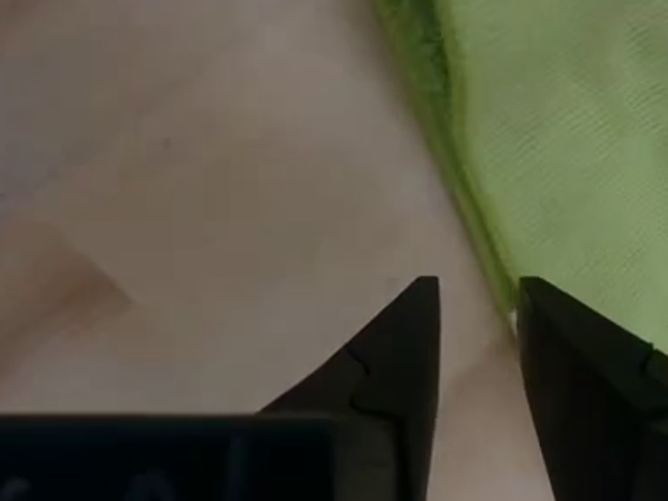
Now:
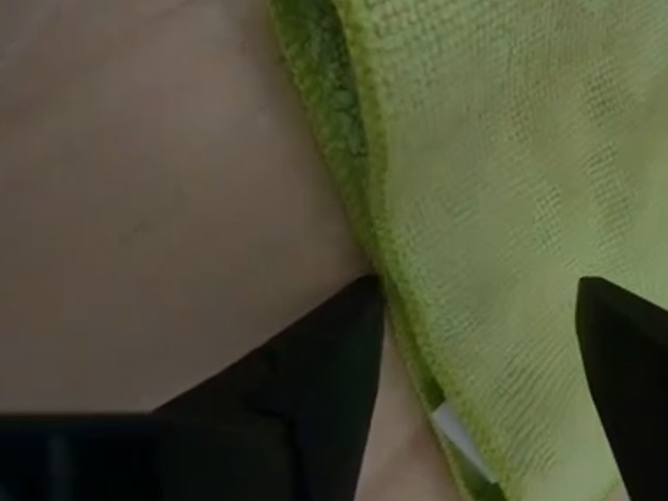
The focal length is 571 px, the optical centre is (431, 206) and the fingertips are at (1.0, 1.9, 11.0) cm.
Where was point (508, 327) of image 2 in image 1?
[574, 242]
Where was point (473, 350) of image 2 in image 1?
[545, 259]
